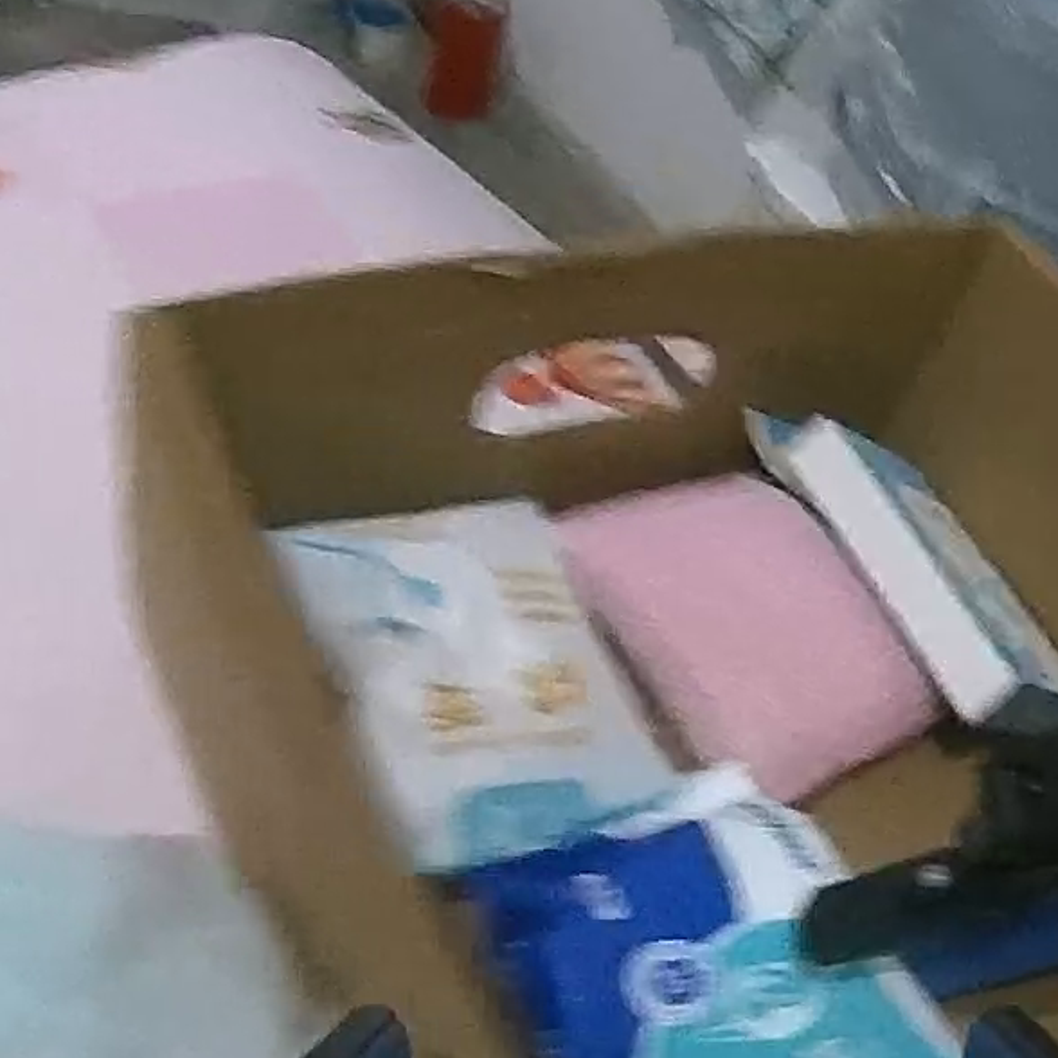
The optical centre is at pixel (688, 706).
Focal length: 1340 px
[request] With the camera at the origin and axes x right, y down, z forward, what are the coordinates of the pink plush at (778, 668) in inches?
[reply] (1.0, -0.5, 15.6)
